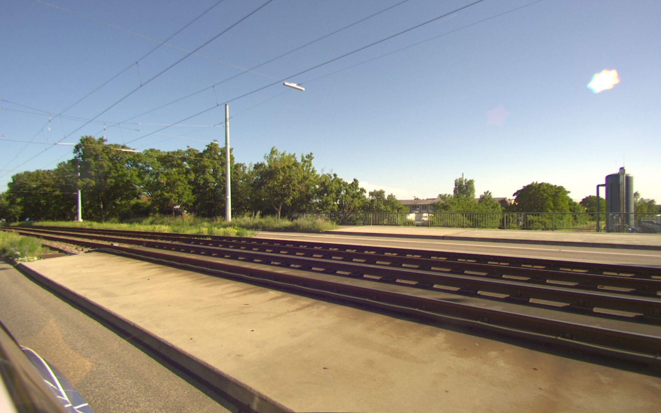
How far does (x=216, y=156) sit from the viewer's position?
4395cm

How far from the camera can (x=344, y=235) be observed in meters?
21.0

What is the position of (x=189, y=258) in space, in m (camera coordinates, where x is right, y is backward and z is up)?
(-3.86, -9.77, -1.47)

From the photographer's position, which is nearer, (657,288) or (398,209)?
(657,288)

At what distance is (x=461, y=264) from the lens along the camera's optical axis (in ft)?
22.4

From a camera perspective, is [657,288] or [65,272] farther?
[65,272]

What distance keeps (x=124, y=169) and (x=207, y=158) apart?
45.1 feet

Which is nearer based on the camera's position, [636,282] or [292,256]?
[636,282]

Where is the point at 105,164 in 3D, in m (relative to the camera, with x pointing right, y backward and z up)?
(-33.03, -51.53, 5.95)

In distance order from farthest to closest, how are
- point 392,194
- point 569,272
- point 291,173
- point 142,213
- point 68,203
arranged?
1. point 68,203
2. point 142,213
3. point 392,194
4. point 291,173
5. point 569,272

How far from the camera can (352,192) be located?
36.8m

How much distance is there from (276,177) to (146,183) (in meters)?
35.7

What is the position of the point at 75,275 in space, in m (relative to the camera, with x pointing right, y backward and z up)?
(-5.66, -7.78, -1.55)

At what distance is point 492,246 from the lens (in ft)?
44.0

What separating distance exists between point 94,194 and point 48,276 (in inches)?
2107

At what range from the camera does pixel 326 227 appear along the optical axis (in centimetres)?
2266

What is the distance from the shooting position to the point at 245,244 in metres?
13.7

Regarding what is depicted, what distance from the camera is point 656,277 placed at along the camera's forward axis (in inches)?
235

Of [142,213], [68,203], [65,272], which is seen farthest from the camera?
[68,203]

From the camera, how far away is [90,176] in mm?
50925

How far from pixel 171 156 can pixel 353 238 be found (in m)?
34.5

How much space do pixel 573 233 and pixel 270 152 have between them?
30412 mm

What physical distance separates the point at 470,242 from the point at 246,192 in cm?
3292
